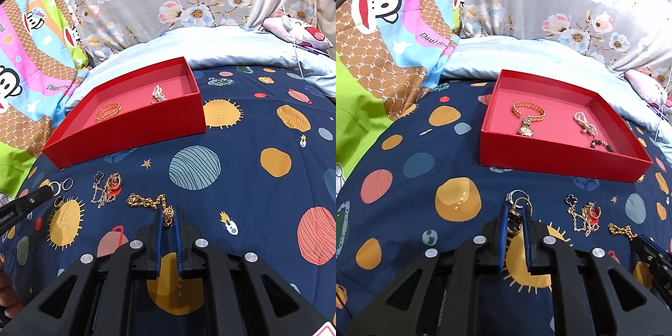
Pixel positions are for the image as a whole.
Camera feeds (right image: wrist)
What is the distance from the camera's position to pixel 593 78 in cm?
51.6

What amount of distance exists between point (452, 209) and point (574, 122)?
260mm

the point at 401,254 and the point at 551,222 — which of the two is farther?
the point at 551,222

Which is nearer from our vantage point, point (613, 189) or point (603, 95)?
point (613, 189)

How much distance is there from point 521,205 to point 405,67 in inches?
14.94

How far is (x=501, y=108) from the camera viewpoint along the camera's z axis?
0.27 meters

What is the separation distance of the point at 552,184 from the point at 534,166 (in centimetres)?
2.9

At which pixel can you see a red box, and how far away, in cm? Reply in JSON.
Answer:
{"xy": [563, 157], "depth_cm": 15.9}

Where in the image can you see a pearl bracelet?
(585, 123)

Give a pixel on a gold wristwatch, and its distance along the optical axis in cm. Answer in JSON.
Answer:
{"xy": [526, 128], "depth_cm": 22.6}

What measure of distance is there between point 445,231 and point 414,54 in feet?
1.29

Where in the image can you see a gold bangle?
(528,110)

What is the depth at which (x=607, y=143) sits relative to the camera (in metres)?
0.24

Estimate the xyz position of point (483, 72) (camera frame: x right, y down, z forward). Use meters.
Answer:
(-0.050, -0.228, 0.328)

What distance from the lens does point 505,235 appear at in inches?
3.64

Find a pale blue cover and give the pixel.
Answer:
[527, 54]

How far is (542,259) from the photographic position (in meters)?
0.07

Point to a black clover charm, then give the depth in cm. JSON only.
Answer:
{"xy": [571, 199], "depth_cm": 16.3}

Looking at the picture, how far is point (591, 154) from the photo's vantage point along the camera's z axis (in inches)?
5.96

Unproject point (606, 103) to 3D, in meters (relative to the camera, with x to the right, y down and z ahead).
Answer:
(0.223, -0.143, 0.276)

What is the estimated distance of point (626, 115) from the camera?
356 millimetres

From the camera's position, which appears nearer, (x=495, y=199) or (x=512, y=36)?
(x=495, y=199)

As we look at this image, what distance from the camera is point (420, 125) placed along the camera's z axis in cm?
21.9
